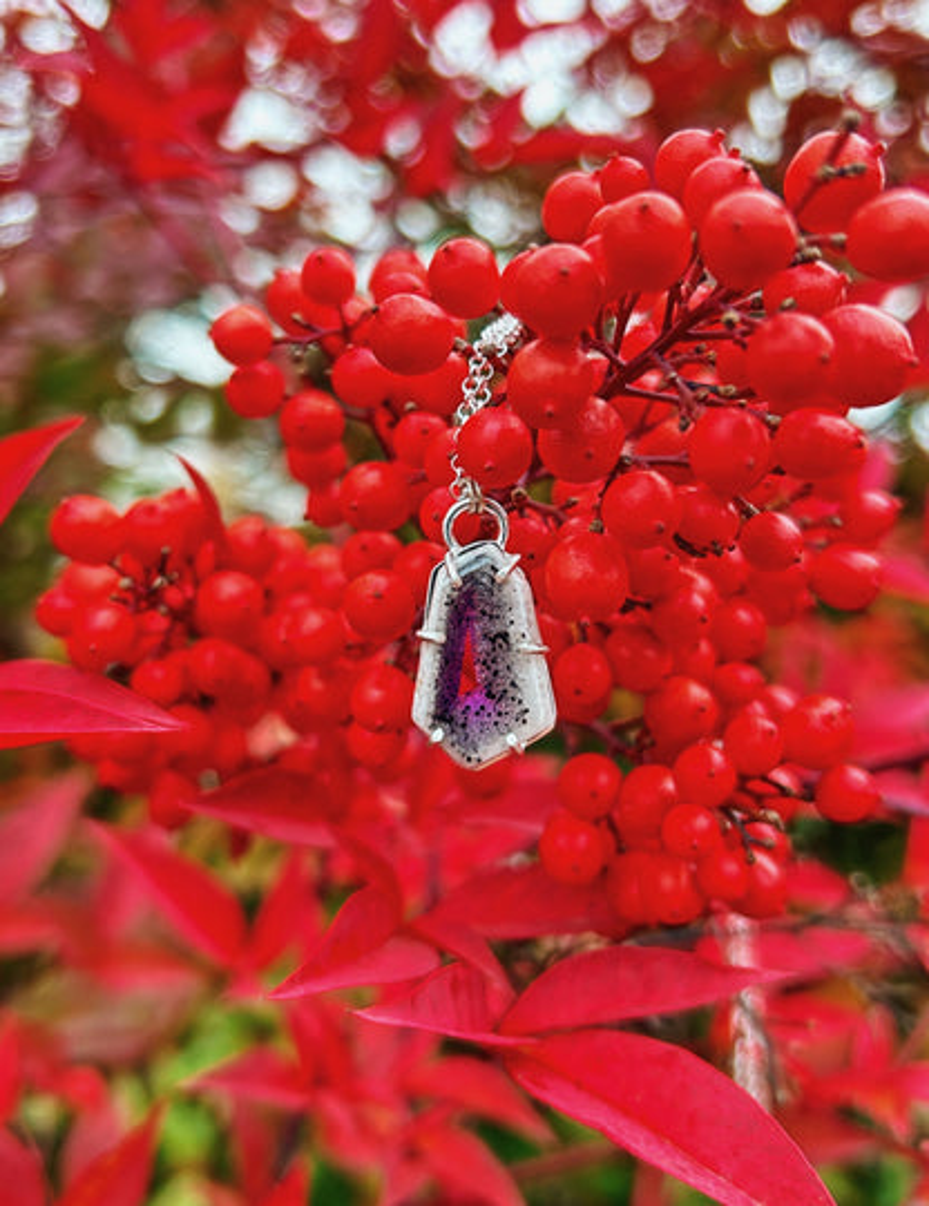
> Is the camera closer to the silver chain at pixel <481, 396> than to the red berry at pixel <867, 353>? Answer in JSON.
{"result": false}
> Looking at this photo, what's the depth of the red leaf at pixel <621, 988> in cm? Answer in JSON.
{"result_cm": 14.3}
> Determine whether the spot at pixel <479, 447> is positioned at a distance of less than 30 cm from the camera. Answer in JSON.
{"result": true}
